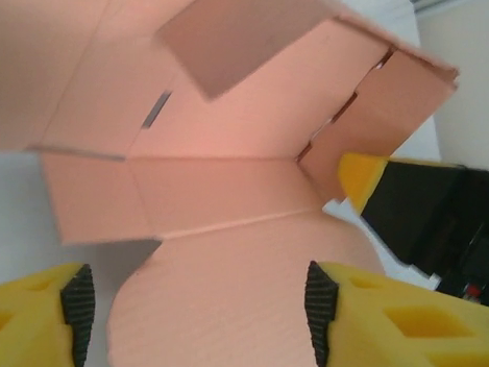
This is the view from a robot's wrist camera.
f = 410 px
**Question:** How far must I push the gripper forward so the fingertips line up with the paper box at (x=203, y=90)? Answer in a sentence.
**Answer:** The remaining forward travel before the fingers are even with the paper box at (x=203, y=90) is 5.1cm.

